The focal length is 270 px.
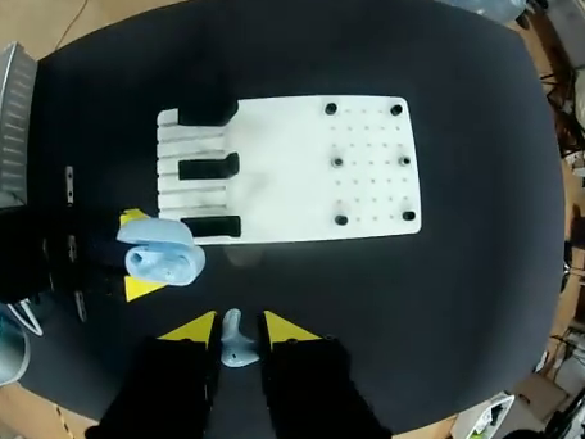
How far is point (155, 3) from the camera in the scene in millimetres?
973

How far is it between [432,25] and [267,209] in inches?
14.65

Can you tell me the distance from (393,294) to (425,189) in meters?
0.127

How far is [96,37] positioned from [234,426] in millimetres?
625

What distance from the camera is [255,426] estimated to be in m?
0.298

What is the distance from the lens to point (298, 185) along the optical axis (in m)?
0.282

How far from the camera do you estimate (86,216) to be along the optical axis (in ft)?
0.527

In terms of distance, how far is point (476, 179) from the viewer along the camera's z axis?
0.297 meters

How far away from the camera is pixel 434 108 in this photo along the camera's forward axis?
29.1cm

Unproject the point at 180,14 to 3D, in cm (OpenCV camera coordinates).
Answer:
(-14.3, -28.8, 27.4)

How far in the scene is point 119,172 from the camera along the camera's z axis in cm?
27.7

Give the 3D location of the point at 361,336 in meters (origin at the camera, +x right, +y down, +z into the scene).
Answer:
(0.086, 0.139, 0.297)

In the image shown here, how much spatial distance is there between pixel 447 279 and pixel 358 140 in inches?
7.99

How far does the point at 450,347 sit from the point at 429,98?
1.084 feet

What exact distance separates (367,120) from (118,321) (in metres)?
0.394

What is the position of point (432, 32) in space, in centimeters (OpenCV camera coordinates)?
(22.0, -26.7, 28.9)

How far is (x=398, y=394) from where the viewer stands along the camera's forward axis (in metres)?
0.303

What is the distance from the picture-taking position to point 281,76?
28.3 cm
